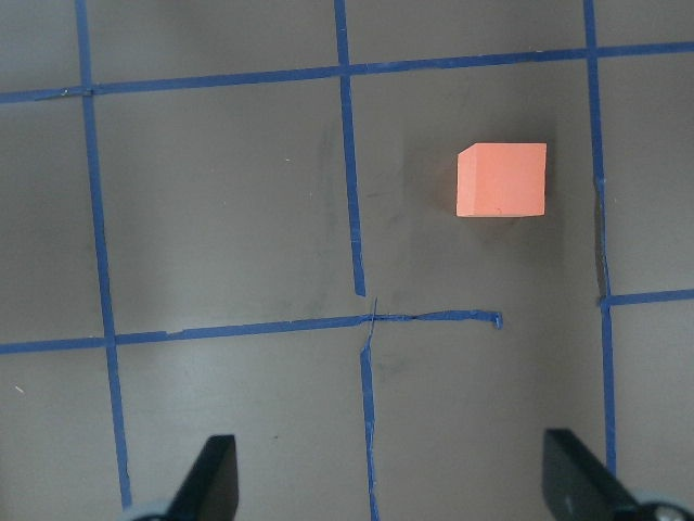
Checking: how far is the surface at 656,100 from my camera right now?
47.8 cm
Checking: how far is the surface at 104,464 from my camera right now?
49.4 cm
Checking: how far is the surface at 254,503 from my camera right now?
49.8 cm
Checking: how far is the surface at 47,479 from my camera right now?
49.4 cm
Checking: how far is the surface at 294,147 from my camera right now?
47.6 cm
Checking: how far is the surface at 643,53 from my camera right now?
47.5 cm
